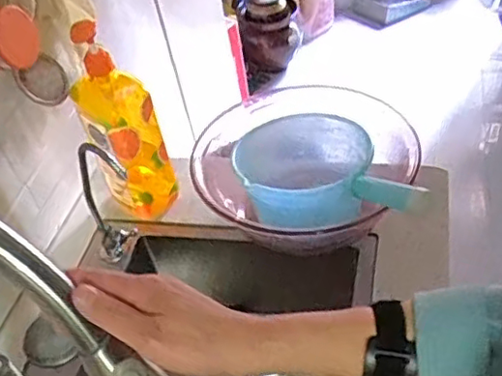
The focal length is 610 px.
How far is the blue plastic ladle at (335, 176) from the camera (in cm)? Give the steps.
Opposite edges: (266, 226), (423, 188)
True size ≈ 20.8 cm
Size in pixels = √((423 - 266)² + (226 - 188)²) = 162 px
Depth = focal length × true size / size in pixels = 610 × 20.8 / 162 = 78.3 cm
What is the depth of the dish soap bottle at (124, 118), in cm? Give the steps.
Opposite edges: (77, 21), (160, 217)
True size ≈ 27.9 cm
Size in pixels = √((160 - 77)² + (217 - 21)²) = 213 px
Depth = focal length × true size / size in pixels = 610 × 27.9 / 213 = 79.9 cm
